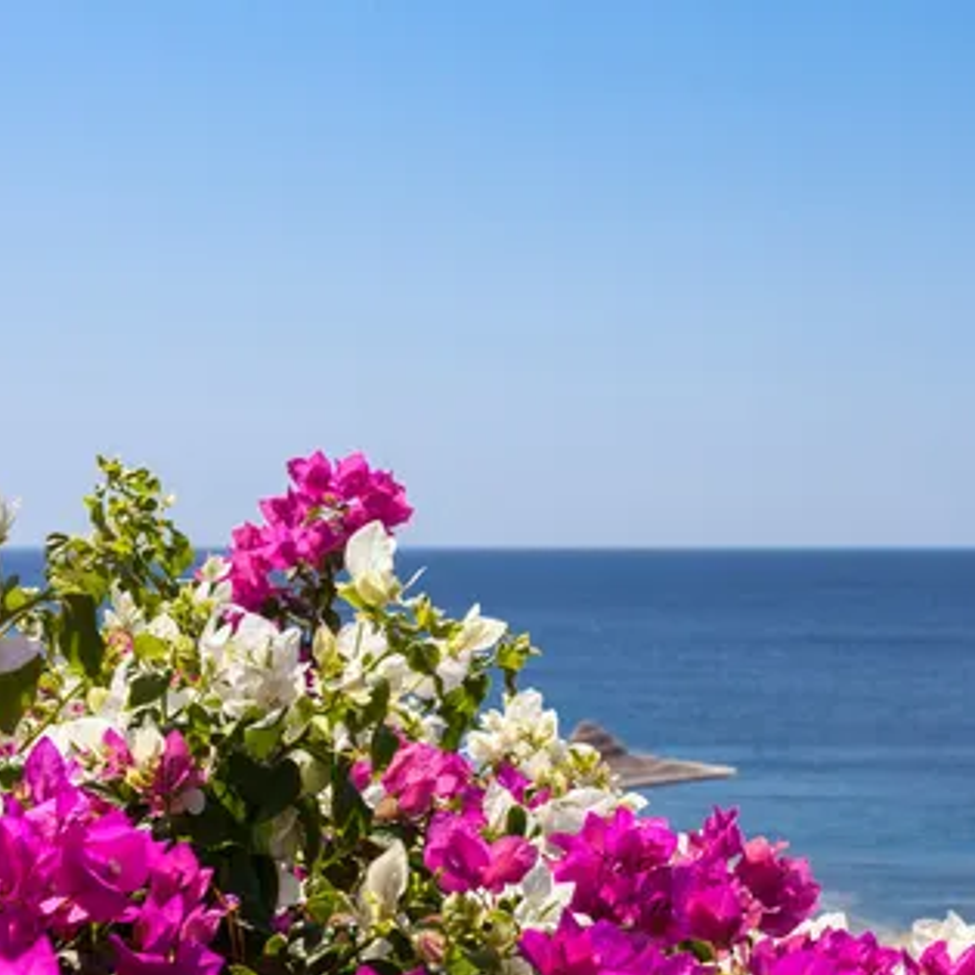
deeper of the spot at pixel (85, 849) and the white bougainvillea flower at (970, 942) = white bougainvillea flower at (970, 942)
the cluster of pink blossoms at (311, 524) depth estimate (feet) = 7.3
the spot at pixel (261, 580) → the cluster of pink blossoms at (311, 524) length (feet) = 0.2
distance from the spot at pixel (292, 558) to the white bougainvillea flower at (970, 942) (feet) = 2.0
range offset the spot at pixel (292, 558) behind the spot at pixel (407, 772) (feet) = 1.8
Euclidean the spot at pixel (85, 849)–the spot at pixel (407, 772) (feet) = 0.9
the spot at pixel (261, 580) z-depth (feet) = 7.3
